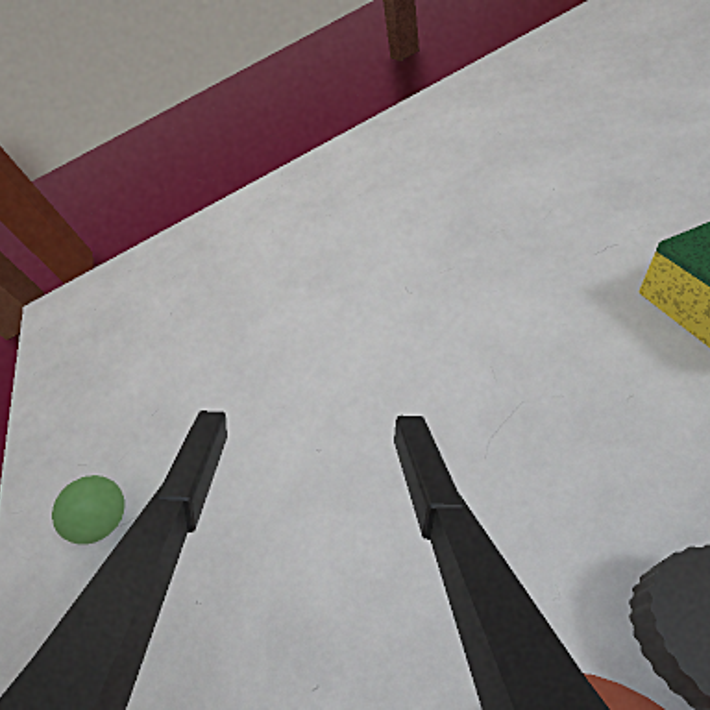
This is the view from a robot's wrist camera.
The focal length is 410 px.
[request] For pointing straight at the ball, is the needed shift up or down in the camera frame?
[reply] down
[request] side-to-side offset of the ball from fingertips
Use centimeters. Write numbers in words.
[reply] left: thirteen centimetres
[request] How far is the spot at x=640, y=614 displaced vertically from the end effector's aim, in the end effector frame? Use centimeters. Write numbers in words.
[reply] down: nine centimetres
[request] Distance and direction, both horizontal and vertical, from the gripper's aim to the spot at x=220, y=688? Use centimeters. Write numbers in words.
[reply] left: four centimetres; down: sixteen centimetres
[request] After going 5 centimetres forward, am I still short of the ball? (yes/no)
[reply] yes
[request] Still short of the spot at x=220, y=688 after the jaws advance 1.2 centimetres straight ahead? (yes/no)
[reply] yes
